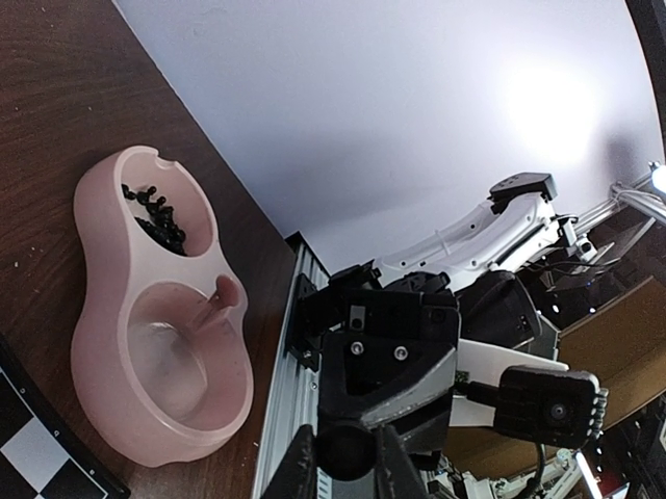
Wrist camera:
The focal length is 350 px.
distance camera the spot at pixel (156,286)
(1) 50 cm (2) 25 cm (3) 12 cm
(2) 25 cm

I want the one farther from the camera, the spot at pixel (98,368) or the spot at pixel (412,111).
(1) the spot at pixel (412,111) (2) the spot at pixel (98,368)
(1) the spot at pixel (412,111)

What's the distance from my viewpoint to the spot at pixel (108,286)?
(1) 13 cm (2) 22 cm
(2) 22 cm

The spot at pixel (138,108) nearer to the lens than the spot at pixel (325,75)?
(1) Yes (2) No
(1) Yes

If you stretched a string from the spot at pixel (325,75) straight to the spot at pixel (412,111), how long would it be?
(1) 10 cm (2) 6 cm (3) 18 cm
(3) 18 cm

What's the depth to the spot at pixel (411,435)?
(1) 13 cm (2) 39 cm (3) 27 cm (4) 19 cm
(1) 13 cm

